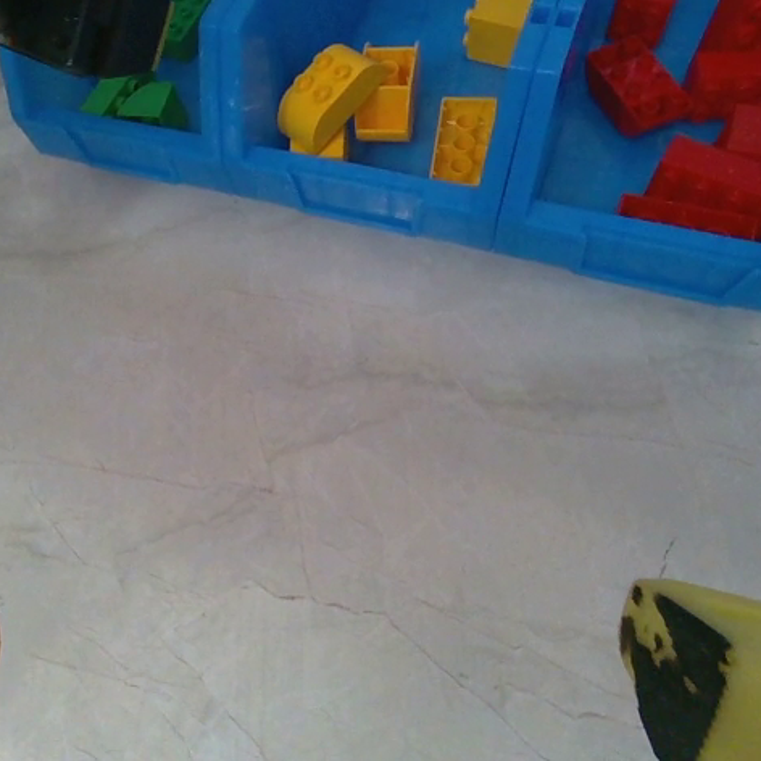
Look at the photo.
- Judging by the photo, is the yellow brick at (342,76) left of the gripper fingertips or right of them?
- right
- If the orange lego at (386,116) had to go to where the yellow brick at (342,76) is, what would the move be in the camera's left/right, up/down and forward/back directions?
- 2.7 cm left / 1.2 cm up / 2.4 cm back
